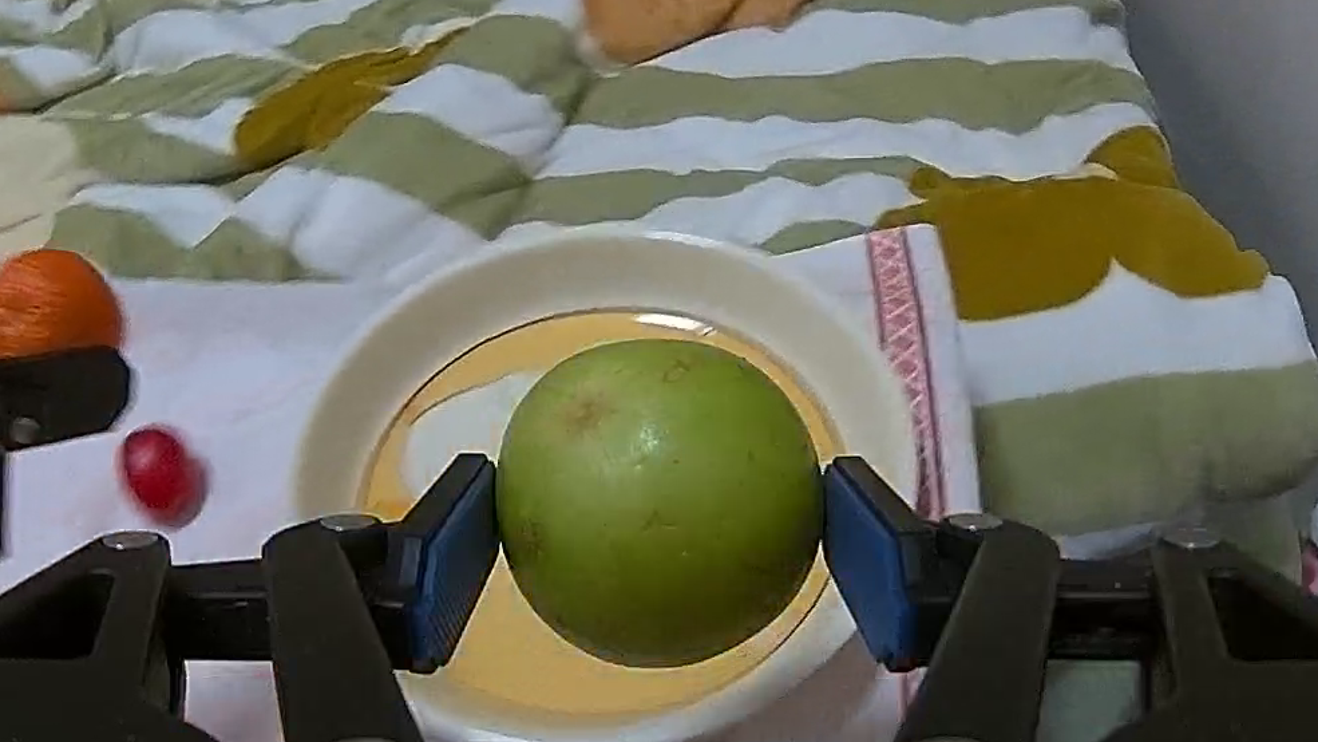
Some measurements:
Please work out how wide the green fruit near x=657, y=476 is.
[1] 93 mm
[2] 45 mm
2
Camera-to-green fruit near x=657, y=476 range?
[1] 67 mm
[2] 126 mm
2
In the actual world, the small red fruit near x=159, y=469 is how far from the green fruit near x=657, y=476?
[1] 527 mm
[2] 274 mm
2
Range to the small red fruit near x=159, y=469?
[1] 709 mm
[2] 326 mm
[3] 1542 mm
2
